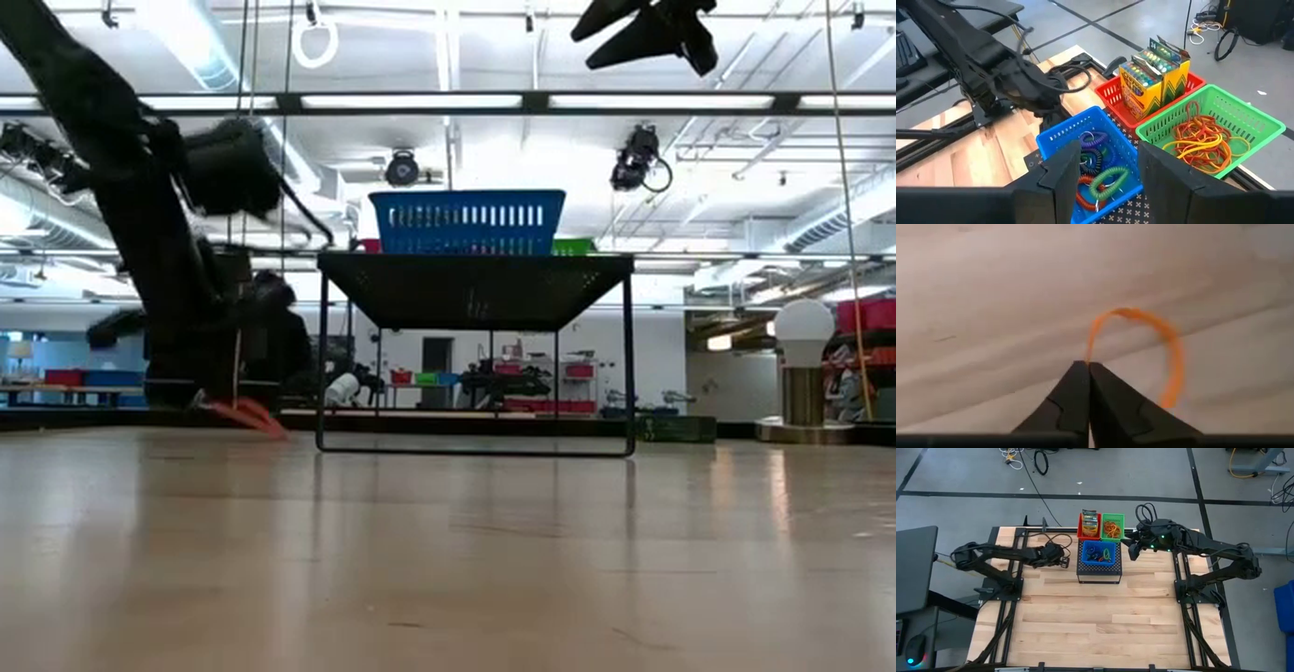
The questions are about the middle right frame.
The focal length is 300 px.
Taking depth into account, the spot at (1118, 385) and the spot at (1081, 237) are 9.5 cm apart.
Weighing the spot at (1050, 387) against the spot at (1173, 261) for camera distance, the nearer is the spot at (1050, 387).
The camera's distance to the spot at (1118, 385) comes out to 8.5 cm.
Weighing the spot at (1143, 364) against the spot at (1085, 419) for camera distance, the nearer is the spot at (1085, 419).
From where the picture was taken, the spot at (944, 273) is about 13.4 cm away.
